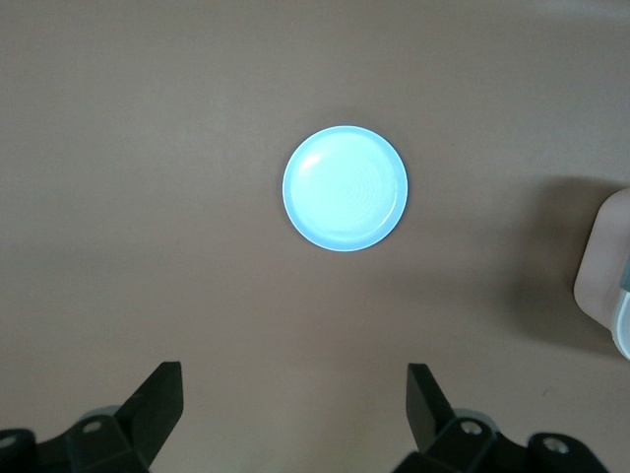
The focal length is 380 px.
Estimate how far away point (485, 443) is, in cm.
9.8
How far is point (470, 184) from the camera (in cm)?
56.8
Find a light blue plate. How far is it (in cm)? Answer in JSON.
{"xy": [346, 188], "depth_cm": 57.8}
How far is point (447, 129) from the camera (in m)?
0.558
